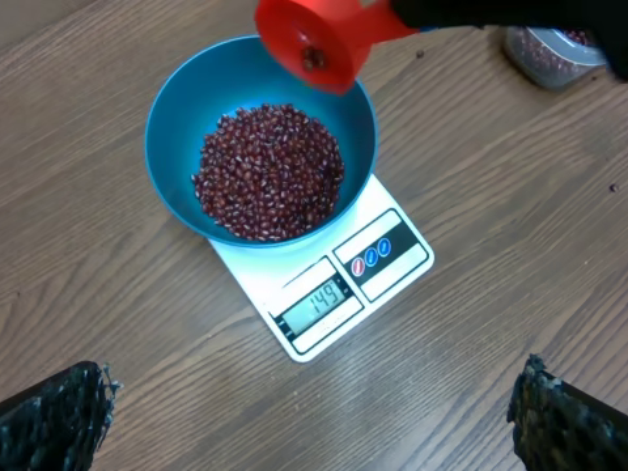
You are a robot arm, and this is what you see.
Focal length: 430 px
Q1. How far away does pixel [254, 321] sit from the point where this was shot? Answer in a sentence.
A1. That's 0.369 meters.

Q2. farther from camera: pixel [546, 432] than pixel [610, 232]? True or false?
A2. false

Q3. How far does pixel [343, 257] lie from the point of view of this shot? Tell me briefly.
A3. 0.364 meters, roughly.

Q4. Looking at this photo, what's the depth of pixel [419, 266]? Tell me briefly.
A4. 0.368 meters.

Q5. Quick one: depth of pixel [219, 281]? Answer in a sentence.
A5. It's about 0.378 meters away.

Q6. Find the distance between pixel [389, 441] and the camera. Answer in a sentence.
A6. It's about 0.345 meters away.

